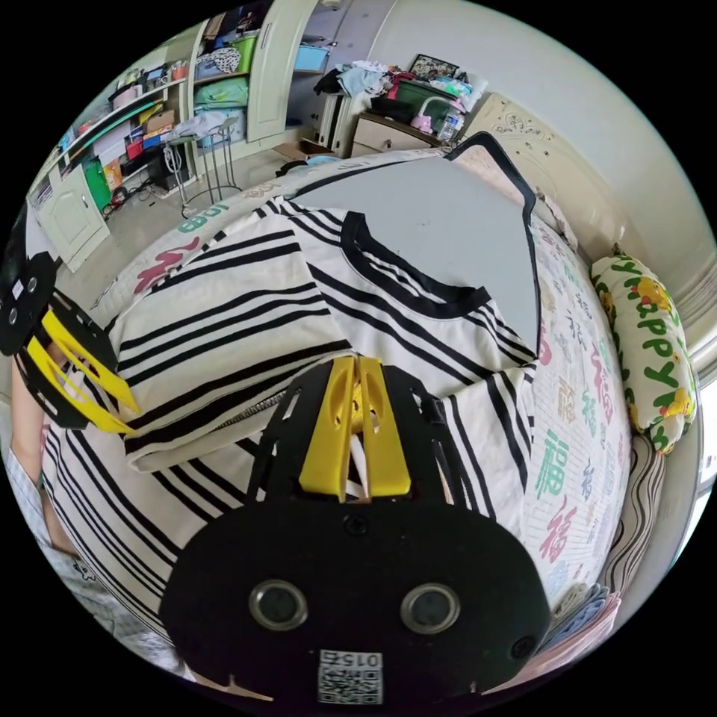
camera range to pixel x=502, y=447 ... 18.6 centimeters.
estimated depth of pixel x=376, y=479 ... 6.0 centimeters.
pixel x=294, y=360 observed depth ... 17.2 centimeters.
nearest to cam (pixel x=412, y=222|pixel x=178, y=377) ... Pixel x=178, y=377.
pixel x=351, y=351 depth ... 18.0 centimeters.
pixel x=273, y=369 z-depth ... 16.6 centimeters.
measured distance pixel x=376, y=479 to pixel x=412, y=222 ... 36.8 centimeters.
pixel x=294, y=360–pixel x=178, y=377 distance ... 10.8 centimeters.
